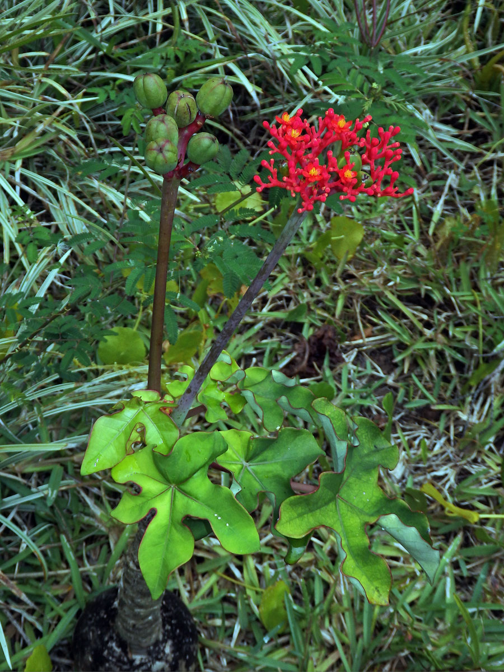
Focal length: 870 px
the grey mottled trunk depth: 68 cm.
the red flower cluster @ (335, 160) depth: 51 cm.
the green seed capsule @ (214, 97) depth: 54 cm.
the brown stem in background @ (161, 280) depth: 57 cm.
the spot at (93, 484) depth: 88 cm.
the spot at (351, 432) depth: 61 cm.
true distance the brown stem in background @ (161, 280) to the red flower cluster @ (335, 160): 14 cm.
estimated depth of the spot at (235, 571): 87 cm.
